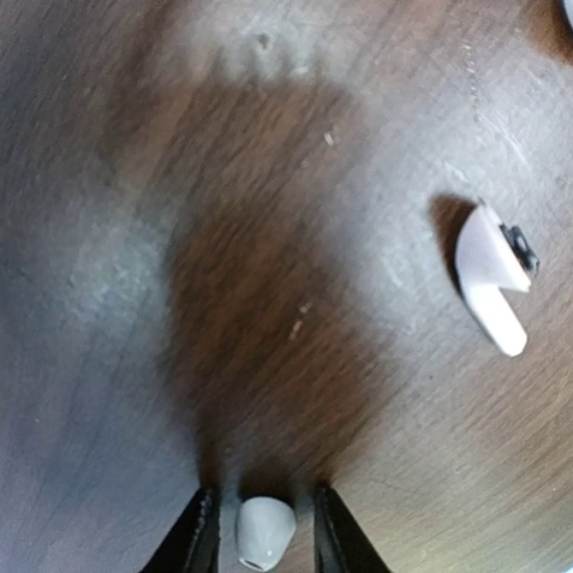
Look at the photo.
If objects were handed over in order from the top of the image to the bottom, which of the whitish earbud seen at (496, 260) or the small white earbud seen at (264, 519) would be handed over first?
the whitish earbud
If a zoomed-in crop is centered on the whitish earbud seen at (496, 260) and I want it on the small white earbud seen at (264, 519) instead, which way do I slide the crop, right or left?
left
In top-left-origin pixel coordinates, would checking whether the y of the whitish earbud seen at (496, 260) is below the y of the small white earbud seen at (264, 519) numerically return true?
yes
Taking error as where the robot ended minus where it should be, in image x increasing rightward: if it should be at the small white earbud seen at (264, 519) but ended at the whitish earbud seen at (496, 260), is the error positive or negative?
positive
